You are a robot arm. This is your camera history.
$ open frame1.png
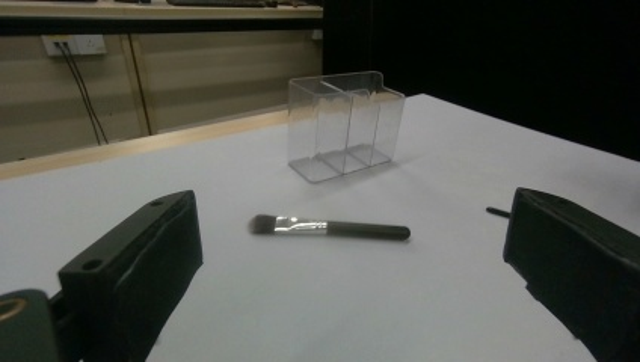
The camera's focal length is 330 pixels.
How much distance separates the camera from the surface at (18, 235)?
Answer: Roughly 26.2 cm.
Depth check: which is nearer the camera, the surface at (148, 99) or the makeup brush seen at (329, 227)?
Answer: The makeup brush seen at (329, 227), it seems.
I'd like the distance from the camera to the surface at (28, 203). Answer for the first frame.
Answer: About 29.7 cm.
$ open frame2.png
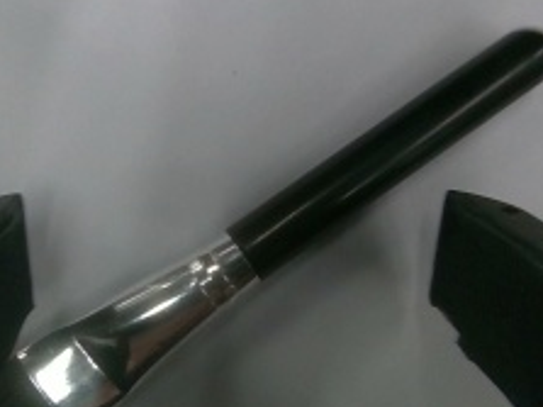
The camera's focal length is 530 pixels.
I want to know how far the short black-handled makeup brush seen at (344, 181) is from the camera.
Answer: I'd say 10.4 cm.
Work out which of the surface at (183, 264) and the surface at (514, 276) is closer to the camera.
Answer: The surface at (514, 276) is closer.
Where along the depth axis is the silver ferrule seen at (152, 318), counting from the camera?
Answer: The depth is 9.7 cm.
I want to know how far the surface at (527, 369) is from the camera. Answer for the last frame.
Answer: Estimated at 7.8 cm.
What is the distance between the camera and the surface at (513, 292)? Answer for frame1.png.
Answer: Its depth is about 24.8 cm.
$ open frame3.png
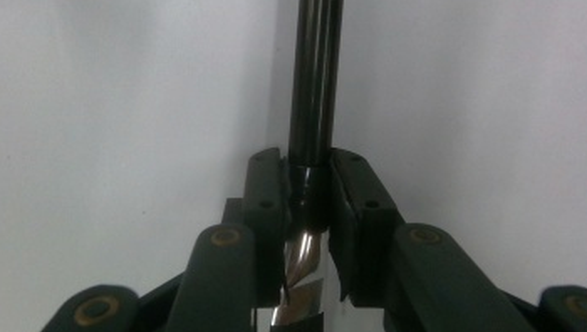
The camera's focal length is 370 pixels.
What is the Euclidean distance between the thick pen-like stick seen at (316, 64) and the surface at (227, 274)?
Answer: They're about 4.8 cm apart.
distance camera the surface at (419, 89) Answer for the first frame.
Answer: Depth: 121.2 cm.
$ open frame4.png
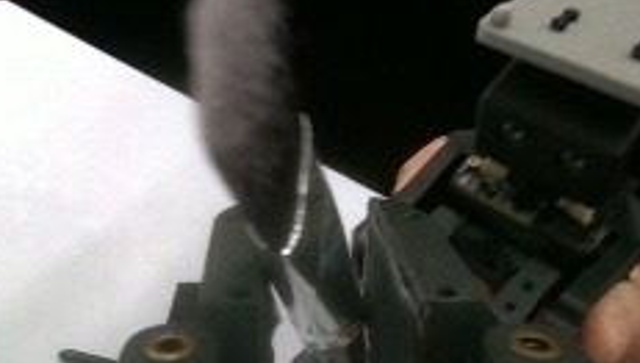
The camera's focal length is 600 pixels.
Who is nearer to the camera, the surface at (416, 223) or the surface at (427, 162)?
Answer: Closer: the surface at (416, 223)
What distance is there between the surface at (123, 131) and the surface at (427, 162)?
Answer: The distance is about 27.2 cm.
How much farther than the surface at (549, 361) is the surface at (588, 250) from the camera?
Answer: Around 11.6 cm, I think.
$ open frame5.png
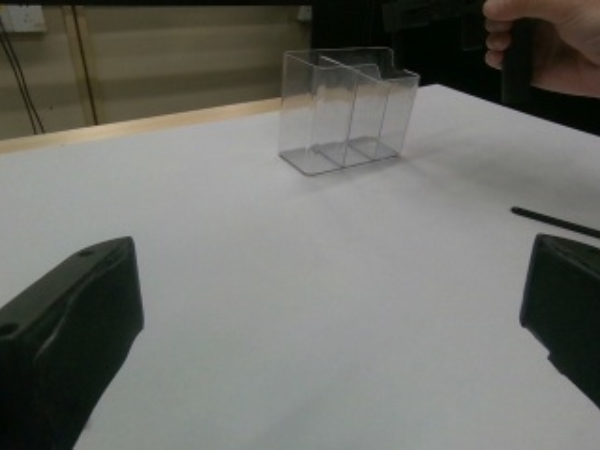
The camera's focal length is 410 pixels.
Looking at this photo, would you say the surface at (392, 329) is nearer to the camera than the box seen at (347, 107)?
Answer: Yes
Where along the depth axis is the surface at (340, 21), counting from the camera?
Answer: Somewhere near 138.0 cm.
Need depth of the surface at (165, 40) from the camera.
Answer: The depth is 144.0 cm.
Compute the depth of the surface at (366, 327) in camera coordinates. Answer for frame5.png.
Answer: Roughly 23.7 cm.
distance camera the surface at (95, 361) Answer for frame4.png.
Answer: The camera is 23.6 cm from the surface at (95, 361).
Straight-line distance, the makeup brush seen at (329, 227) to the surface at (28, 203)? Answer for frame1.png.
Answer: That's roughly 27.6 cm.
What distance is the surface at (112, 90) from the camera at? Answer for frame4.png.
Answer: It's 46.6 cm away.
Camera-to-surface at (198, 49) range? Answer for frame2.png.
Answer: It's roughly 10.8 cm from the lens.
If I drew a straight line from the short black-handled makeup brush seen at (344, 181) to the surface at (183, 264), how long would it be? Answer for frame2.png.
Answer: Around 3.5 cm, point to point.
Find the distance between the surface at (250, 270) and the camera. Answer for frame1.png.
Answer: Around 25.0 cm.
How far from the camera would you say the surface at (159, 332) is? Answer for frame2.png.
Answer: 9.7 cm, roughly.
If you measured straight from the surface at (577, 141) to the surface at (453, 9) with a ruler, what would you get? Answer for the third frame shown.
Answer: It's about 5.5 cm.
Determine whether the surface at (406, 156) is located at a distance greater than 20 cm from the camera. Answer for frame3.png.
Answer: No
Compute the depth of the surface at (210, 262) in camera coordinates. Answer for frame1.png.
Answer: Roughly 25.3 cm.
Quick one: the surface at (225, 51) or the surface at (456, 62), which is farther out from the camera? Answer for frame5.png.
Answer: The surface at (225, 51) is the more distant one.
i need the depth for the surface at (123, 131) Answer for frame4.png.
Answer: Approximately 41.8 cm.
